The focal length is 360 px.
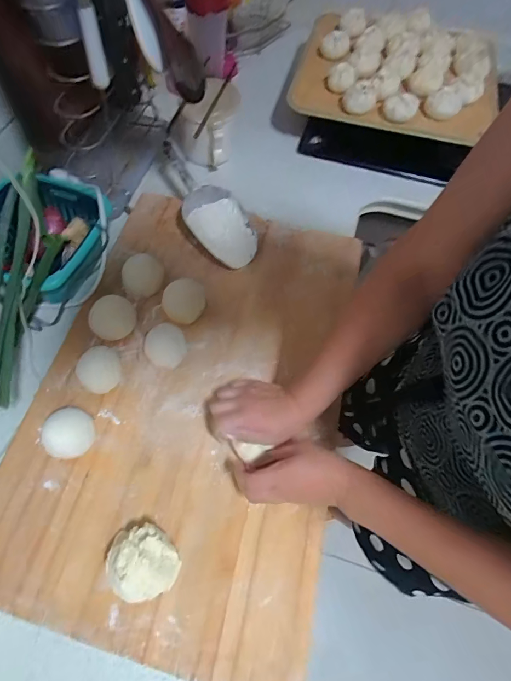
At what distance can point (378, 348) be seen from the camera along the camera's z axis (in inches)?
15.98

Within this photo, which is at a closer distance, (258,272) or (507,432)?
(507,432)

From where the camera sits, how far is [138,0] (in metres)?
0.453

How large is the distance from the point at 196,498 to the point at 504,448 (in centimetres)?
31.7

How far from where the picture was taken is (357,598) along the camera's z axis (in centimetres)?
123.0

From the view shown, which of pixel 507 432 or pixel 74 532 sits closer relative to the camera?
pixel 507 432

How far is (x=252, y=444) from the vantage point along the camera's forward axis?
44.0 cm

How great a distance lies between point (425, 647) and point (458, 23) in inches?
69.25

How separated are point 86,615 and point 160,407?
0.807ft

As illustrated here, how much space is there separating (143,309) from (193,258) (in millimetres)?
128

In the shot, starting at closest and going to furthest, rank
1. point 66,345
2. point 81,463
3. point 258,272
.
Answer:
point 81,463 → point 66,345 → point 258,272

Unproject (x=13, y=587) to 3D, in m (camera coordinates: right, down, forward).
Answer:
(-0.271, 0.275, 0.349)

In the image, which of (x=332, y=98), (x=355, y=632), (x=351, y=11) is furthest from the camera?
(x=355, y=632)

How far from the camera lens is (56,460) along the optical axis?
1.366 ft

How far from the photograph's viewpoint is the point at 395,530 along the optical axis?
0.343 m

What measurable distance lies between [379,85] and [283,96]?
0.196 metres

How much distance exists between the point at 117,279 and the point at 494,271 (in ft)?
1.644

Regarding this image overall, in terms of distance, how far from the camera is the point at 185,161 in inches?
29.00

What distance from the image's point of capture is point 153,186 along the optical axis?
0.716m

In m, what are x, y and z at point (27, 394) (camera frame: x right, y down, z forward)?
(-0.339, 0.081, 0.479)

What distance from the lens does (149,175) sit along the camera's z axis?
0.714m

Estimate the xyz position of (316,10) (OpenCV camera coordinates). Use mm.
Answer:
(152, -945, 1139)
